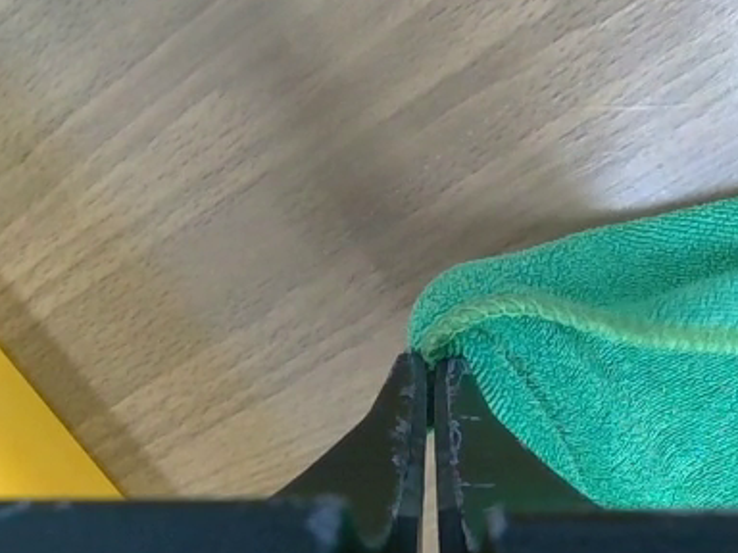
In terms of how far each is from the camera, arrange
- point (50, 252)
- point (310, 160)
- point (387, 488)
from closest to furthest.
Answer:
point (387, 488) < point (310, 160) < point (50, 252)

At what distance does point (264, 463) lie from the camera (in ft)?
0.72

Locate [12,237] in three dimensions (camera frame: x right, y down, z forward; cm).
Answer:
(-9.6, -1.1, 21.1)

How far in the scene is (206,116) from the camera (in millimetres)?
189

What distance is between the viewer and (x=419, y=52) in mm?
174

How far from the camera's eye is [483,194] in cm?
18.1

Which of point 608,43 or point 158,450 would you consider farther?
point 158,450

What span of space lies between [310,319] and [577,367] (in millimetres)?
70

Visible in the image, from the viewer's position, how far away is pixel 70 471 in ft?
0.71

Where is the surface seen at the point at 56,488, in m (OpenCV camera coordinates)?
(-0.083, 0.056, 0.207)

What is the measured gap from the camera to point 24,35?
0.630 feet

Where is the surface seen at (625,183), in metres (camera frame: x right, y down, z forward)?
(0.060, -0.022, 0.174)

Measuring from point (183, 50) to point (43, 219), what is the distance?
0.06 meters

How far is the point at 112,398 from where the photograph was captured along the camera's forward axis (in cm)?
22.2

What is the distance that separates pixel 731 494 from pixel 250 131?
0.503 ft

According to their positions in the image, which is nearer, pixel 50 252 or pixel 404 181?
pixel 404 181

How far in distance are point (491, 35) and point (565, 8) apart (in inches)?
0.69

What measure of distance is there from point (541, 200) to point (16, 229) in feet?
0.46

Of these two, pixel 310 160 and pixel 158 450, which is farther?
pixel 158 450

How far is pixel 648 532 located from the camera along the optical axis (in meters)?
0.03

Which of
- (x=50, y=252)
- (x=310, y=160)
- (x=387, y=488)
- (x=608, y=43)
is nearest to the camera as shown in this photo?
(x=387, y=488)

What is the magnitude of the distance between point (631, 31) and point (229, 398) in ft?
0.46

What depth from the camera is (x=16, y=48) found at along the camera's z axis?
0.19m
